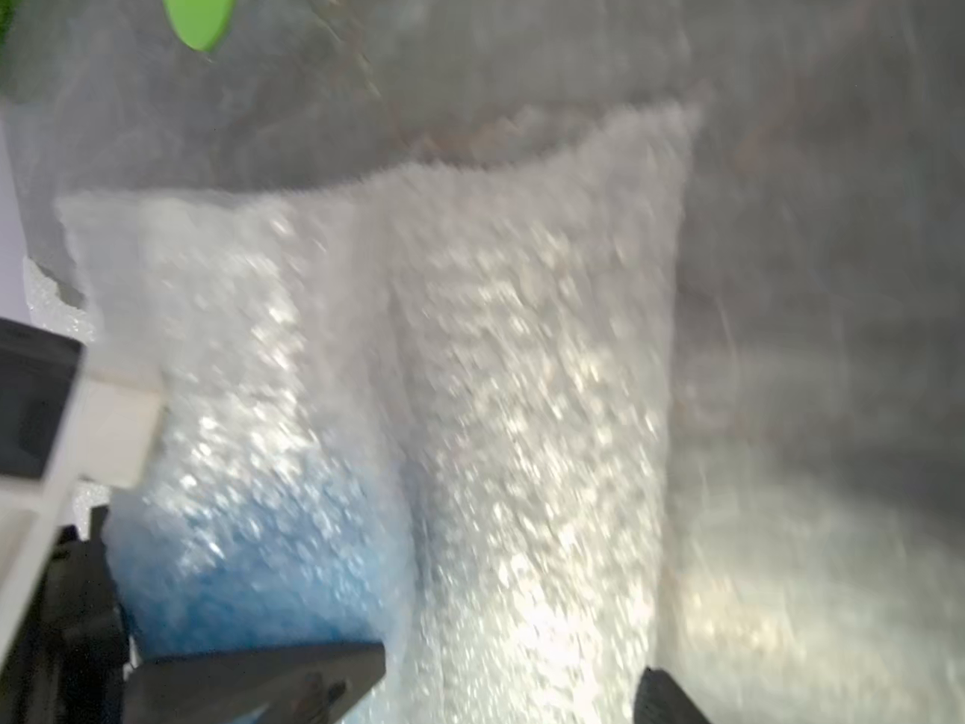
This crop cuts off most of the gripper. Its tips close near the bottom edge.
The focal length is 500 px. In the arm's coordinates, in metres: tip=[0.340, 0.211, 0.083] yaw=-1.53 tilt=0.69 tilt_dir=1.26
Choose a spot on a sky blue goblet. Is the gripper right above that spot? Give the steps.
Sky blue goblet: pixel (261, 571)
Going straight down, the gripper lands at: (628, 550)
Gap right in the image ≈ -0.086 m
Gap up in the image ≈ -0.006 m
Image right, in the arm's axes = (cos(yaw), sin(yaw)) = (cos(-1.53), sin(-1.53)) = (0.041, -0.999)
Image up, in the arm's axes = (-sin(yaw), cos(yaw)) = (0.999, 0.041)
Move = gap right · image right + gap up · image up = -0.086 · (0.041, -0.999) + (-0.006) · (0.999, 0.041) = (-0.010, 0.086) m
New position = tip + move = (0.340, 0.211) + (-0.010, 0.086) = (0.330, 0.297) m
Distance to move = √((-0.010)² + 0.086²) = 0.087 m
Lined up (within 0.02 m)? 0.087 ≥ 0.02, so no
